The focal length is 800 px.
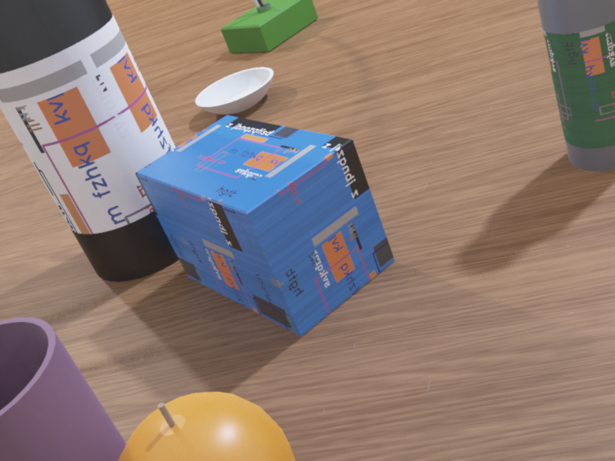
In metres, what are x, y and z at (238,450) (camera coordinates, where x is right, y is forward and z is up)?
(-0.024, 0.284, -0.078)

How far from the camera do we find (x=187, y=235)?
18.42 inches

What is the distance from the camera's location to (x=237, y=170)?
42.6 centimetres

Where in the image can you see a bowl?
[236,90]

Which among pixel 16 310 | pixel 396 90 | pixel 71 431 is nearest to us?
pixel 71 431

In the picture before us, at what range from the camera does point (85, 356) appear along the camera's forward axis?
47.7cm

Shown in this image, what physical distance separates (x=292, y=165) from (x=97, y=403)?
0.498 ft

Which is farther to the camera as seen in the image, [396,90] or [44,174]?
[396,90]

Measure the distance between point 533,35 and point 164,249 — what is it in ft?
1.152

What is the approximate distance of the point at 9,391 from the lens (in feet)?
1.179

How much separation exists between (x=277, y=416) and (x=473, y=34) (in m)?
0.447

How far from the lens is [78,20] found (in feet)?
1.525

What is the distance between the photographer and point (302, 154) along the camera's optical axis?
0.416 metres

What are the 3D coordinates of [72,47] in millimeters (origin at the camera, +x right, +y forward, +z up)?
(-136, 465, 106)

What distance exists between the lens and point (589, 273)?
1.264ft

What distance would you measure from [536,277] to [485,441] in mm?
105

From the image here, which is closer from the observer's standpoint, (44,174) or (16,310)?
(44,174)

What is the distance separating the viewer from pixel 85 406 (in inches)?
12.60
